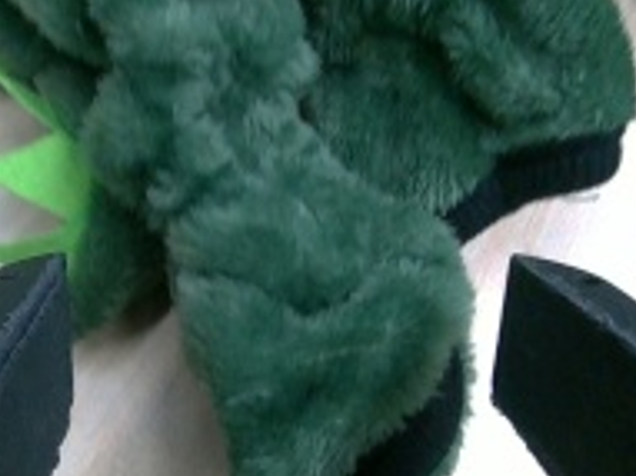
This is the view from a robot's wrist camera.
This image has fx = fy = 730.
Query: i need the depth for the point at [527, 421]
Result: ~9.8 centimeters
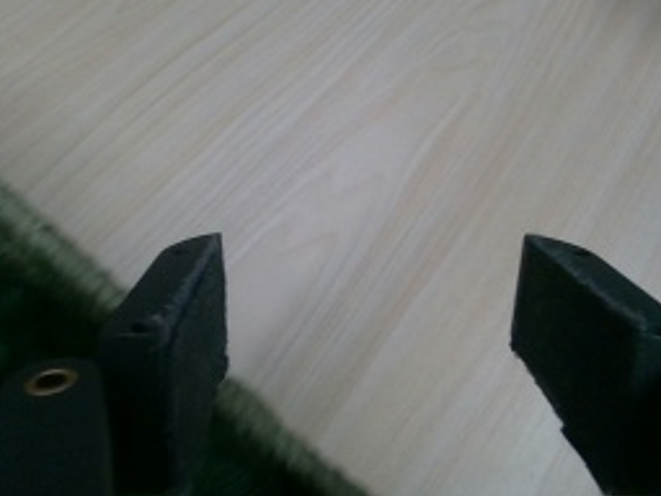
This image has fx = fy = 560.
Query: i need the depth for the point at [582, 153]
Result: ~30.0 centimeters
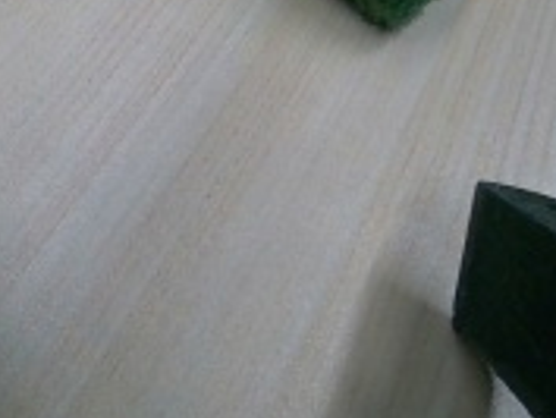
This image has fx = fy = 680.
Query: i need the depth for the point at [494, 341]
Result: ~9.3 centimeters
